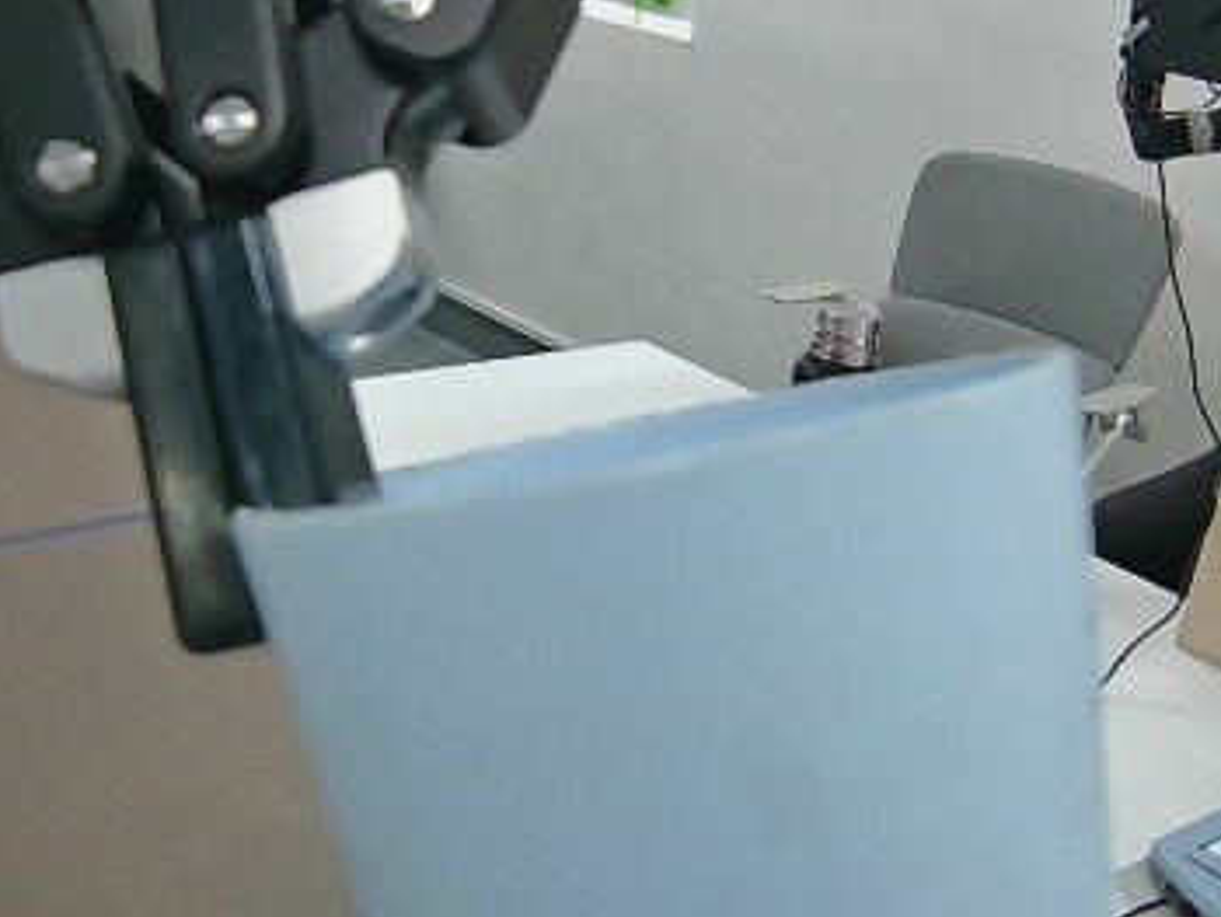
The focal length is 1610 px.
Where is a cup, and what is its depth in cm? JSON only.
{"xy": [713, 866], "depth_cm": 18.3}
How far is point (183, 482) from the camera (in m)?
0.184
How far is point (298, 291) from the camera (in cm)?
18.2
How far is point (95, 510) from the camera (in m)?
1.007
